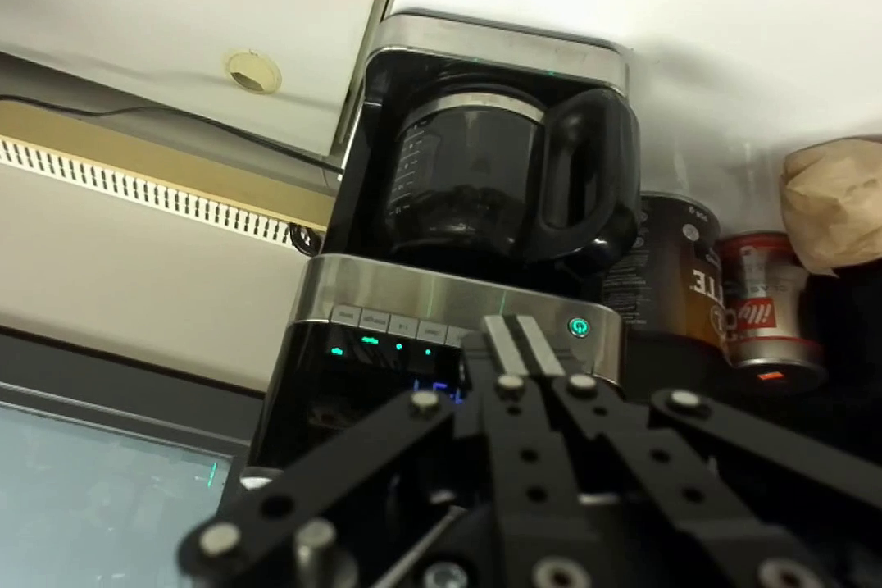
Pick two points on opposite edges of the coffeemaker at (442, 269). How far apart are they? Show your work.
True size ~ 19.0 cm
Endpoints: (327, 235), (622, 324)
Size in pixels = sqrt((622 - 327)**2 + (324 - 235)**2) = 308 px
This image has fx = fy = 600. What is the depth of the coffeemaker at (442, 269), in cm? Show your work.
Depth = focal length * true size / size in pixels = 600 * 19.0 / 308 = 37.0 cm
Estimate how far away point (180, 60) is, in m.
0.78
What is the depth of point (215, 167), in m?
0.79
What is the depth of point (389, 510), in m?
0.12
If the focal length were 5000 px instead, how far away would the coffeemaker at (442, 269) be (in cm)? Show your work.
Depth = focal length * true size / size in pixels = 5000 * 19.0 / 308 = 308.4 cm
